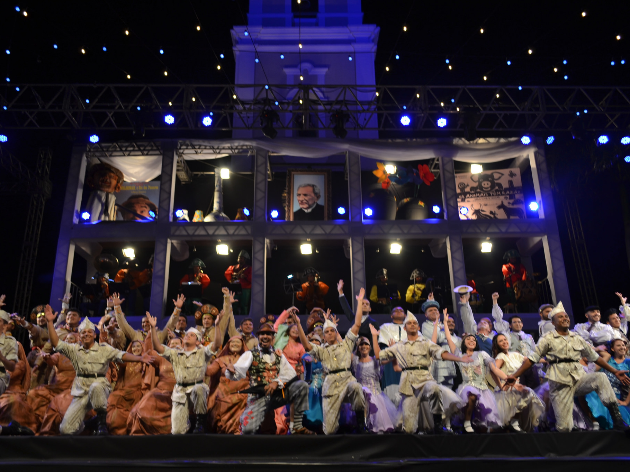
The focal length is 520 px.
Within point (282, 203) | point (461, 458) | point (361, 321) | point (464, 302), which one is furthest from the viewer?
point (282, 203)

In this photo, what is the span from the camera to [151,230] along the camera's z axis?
1215cm

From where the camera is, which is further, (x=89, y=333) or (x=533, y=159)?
(x=533, y=159)

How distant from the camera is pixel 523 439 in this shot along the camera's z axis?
5.60 metres

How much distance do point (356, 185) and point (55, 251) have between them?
815 centimetres

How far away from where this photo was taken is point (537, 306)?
12.3 m

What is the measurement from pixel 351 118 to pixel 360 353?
7796 mm

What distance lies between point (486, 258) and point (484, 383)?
8.24 meters

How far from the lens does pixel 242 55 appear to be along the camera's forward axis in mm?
15059

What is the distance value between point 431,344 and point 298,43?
11713 millimetres

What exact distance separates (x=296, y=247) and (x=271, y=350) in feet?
24.5

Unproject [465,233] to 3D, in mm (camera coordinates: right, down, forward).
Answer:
(3558, -66, 12299)

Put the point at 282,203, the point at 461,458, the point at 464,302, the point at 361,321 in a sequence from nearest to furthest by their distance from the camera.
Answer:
the point at 461,458 < the point at 361,321 < the point at 464,302 < the point at 282,203

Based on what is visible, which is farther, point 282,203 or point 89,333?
point 282,203

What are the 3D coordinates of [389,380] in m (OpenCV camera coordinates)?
(0.94, 1.81, 6.50)

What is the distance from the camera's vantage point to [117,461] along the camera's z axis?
5.38 meters

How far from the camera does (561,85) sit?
1164cm

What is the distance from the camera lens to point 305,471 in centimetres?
530

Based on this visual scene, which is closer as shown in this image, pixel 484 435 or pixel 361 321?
pixel 484 435

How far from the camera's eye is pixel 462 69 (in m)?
14.1

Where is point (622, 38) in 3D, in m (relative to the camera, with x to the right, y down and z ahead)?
(6.90, -4.45, 11.74)

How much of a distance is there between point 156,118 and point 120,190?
9.08 ft

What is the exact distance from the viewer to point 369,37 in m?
15.0
